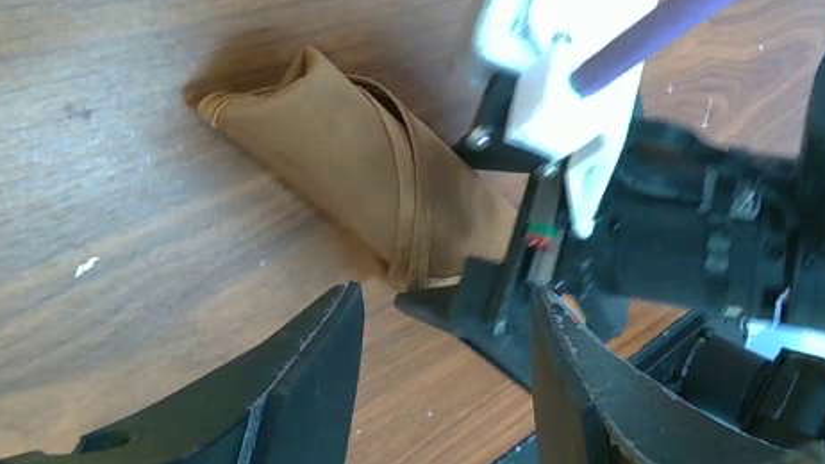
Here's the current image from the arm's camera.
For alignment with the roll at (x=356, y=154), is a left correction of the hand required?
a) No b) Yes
b
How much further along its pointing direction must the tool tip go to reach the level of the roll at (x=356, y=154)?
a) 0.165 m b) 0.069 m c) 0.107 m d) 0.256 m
c
